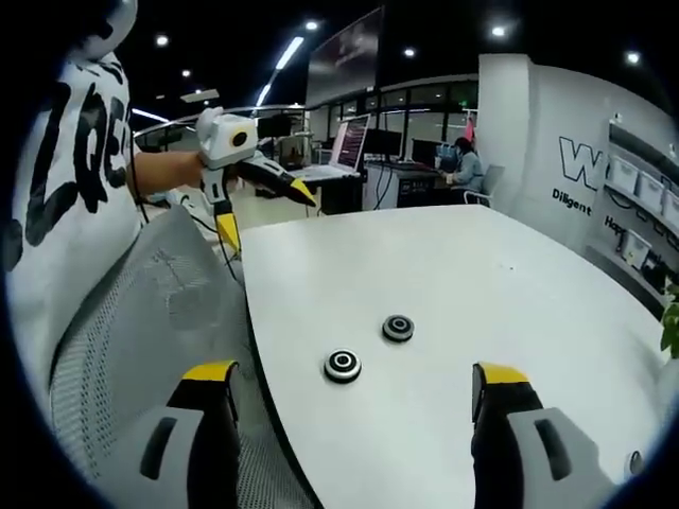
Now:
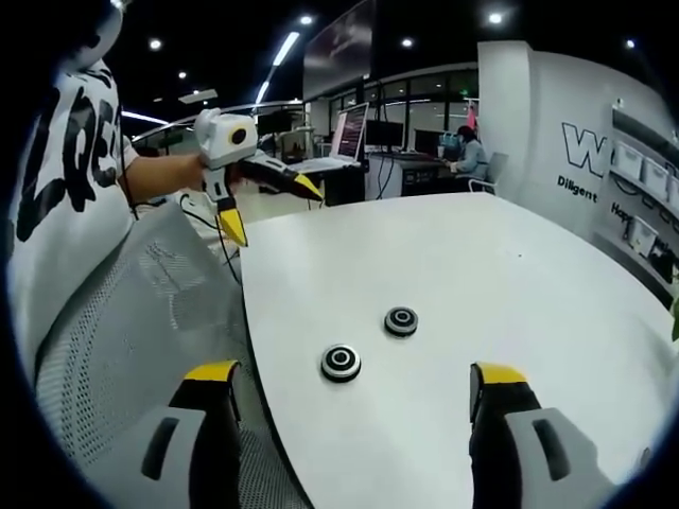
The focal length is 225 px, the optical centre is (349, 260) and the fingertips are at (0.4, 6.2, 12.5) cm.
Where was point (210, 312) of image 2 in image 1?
[211, 312]
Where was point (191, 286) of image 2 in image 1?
[193, 287]
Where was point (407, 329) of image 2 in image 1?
[404, 335]
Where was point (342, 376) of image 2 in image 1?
[344, 377]
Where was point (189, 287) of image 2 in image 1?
[191, 288]
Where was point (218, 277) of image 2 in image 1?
[220, 279]
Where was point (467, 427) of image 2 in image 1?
[469, 428]
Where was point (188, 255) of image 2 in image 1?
[192, 257]
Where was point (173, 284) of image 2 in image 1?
[178, 284]
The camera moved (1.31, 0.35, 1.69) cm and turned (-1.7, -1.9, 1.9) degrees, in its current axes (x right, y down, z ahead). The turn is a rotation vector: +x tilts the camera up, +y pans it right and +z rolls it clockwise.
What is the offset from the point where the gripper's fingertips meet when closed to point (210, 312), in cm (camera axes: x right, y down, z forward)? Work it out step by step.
In image 1: (211, 312)
Lens distortion: too large to triangulate
Depth ≈ 24.0 cm
Right of the camera ≈ -17.6 cm
Down from the camera ≈ 6.6 cm
From the fingertips = (right, down, depth) - fingertips = (-17.6, 6.6, 24.0) - (0.4, 6.2, 12.5) = (-18.0, 0.4, 11.5) cm
Would closing now pinch that exact spot? no
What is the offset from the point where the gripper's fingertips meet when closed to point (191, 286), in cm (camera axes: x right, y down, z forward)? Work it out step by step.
In image 1: (193, 287)
Lens distortion: too large to triangulate
Depth ≈ 22.8 cm
Right of the camera ≈ -19.7 cm
Down from the camera ≈ 3.3 cm
From the fingertips = (right, down, depth) - fingertips = (-19.7, 3.3, 22.8) - (0.4, 6.2, 12.5) = (-20.1, -2.9, 10.3) cm
Would closing now pinch that exact spot? no
